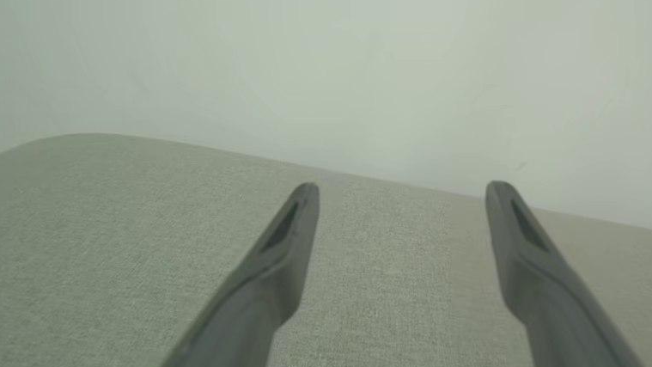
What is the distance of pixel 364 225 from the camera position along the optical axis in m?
0.371

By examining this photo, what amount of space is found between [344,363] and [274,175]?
245 mm

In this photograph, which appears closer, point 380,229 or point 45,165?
point 380,229

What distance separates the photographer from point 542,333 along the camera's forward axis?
6.7 cm

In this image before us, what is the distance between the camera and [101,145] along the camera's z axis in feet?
1.578

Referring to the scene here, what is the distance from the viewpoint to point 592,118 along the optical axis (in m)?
0.566

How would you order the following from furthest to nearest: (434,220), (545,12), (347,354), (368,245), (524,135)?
(524,135) → (545,12) → (434,220) → (368,245) → (347,354)

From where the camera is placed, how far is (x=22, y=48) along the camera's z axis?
61.6 cm

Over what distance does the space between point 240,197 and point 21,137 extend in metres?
0.466

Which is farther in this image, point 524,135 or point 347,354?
point 524,135

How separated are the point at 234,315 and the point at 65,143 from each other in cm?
48.5

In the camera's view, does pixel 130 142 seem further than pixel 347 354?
Yes

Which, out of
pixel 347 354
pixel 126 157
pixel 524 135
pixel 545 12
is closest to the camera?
pixel 347 354

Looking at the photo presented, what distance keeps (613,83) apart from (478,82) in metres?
0.202

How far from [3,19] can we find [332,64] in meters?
0.434

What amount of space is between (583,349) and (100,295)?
0.922 ft

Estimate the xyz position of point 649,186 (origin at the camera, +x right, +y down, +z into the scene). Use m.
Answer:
(0.528, 0.004, 0.597)

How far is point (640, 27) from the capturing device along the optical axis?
506mm

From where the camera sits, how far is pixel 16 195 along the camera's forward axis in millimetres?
369

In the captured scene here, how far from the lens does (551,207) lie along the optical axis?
63.2cm

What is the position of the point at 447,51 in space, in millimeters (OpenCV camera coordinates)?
(167, -183, 556)

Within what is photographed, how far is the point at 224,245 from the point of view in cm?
32.5

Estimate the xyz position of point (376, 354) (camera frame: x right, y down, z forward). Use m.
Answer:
(0.031, 0.103, 0.247)
